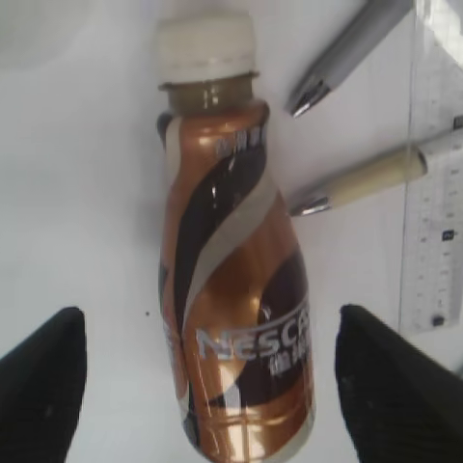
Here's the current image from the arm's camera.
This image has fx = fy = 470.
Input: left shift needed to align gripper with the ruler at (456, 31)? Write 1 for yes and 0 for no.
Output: 0
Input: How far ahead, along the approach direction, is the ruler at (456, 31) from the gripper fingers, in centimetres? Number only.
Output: 8
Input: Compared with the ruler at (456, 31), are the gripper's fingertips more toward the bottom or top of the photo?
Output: bottom
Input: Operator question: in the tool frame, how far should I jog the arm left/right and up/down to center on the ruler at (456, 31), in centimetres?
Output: 9 to the right and 7 up
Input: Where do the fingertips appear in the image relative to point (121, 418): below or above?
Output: above
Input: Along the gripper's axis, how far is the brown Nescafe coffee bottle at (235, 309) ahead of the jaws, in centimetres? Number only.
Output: 3
